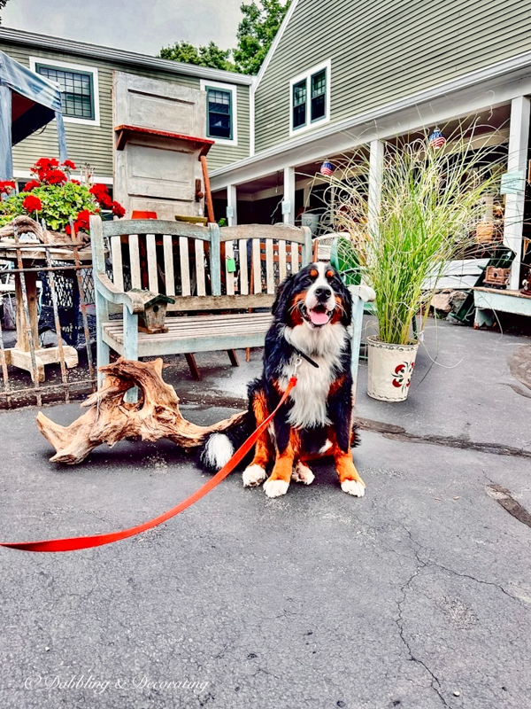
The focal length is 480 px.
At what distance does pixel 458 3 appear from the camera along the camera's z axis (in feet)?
29.9

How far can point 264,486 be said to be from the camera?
82.9 inches

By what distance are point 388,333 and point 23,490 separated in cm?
237

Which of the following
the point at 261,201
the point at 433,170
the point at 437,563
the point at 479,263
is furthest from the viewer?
the point at 261,201

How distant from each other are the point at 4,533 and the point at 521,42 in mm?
10222

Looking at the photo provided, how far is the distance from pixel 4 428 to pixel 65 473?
33.7 inches

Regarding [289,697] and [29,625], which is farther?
[29,625]

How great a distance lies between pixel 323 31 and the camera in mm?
11961

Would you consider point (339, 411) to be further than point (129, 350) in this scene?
No

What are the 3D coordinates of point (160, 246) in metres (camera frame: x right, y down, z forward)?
(-0.90, -0.92, 4.14)

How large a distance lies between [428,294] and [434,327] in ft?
9.67

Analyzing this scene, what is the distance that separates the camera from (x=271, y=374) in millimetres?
2119

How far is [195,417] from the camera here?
314cm

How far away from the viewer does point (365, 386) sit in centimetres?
382

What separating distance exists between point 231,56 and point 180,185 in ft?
78.6

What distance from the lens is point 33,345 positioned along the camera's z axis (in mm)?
3791

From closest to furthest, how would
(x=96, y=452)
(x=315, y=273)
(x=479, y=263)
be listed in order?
1. (x=315, y=273)
2. (x=96, y=452)
3. (x=479, y=263)

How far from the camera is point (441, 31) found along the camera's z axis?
9445 millimetres

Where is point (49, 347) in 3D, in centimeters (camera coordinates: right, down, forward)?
(-206, -6, 462)

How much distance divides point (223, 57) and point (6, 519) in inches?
1169

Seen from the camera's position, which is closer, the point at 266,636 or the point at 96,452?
the point at 266,636

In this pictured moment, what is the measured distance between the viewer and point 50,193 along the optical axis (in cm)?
392

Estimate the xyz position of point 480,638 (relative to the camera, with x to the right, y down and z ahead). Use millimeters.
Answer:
(565, 743, 1271)
